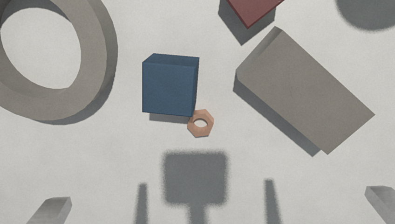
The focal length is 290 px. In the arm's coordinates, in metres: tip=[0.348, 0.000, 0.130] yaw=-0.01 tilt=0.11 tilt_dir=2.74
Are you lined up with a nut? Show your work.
Nut: at (200, 130)
Going straight down, the gripper lands at: (220, 75)
Offset right in the image: about -0.017 m
Offset up in the image: about -0.044 m
Image right, in the arm's axes = (cos(yaw), sin(yaw)) = (cos(-0.01), sin(-0.01)) = (1.000, -0.010)
Image up, in the arm's axes = (-sin(yaw), cos(yaw)) = (0.010, 1.000)
Move = offset right * image right + offset up * image up = -0.017 * (1.000, -0.010) + (-0.044) * (0.010, 1.000) = (-0.017, -0.044) m
Target = tip + move = (0.348, 0.000) + (-0.017, -0.044) = (0.331, -0.044) m
Length of the move = sqrt((-0.017)^2 + (-0.044)^2) = 0.047 m
Lined up (within 0.02 m)? 0.047 >= 0.02, so no
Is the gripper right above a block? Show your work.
Block: at (170, 84)
Going straight down, the gripper lands at: (220, 75)
Offset right in the image: about -0.034 m
Offset up in the image: about 0.004 m
Image right, in the arm's axes = (cos(yaw), sin(yaw)) = (cos(-0.01), sin(-0.01)) = (1.000, -0.010)
Image up, in the arm's axes = (-sin(yaw), cos(yaw)) = (0.010, 1.000)
Move = offset right * image right + offset up * image up = -0.034 * (1.000, -0.010) + 0.004 * (0.010, 1.000) = (-0.034, 0.004) m
Target = tip + move = (0.348, 0.000) + (-0.034, 0.004) = (0.314, 0.004) m
Length of the move = sqrt((-0.034)^2 + 0.004^2) = 0.034 m
Lined up (within 0.02 m)? 0.034 >= 0.02, so no
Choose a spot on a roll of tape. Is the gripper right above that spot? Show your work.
Roll of tape: at (89, 75)
Going straight down, the gripper lands at: (220, 75)
Offset right in the image: about -0.094 m
Offset up in the image: about 0.007 m
Image right, in the arm's axes = (cos(yaw), sin(yaw)) = (cos(-0.01), sin(-0.01)) = (1.000, -0.010)
Image up, in the arm's axes = (-sin(yaw), cos(yaw)) = (0.010, 1.000)
Move = offset right * image right + offset up * image up = -0.094 * (1.000, -0.010) + 0.007 * (0.010, 1.000) = (-0.094, 0.008) m
Target = tip + move = (0.348, 0.000) + (-0.094, 0.008) = (0.254, 0.008) m
Length of the move = sqrt((-0.094)^2 + 0.008^2) = 0.094 m
Lined up (within 0.02 m)? 0.094 >= 0.02, so no
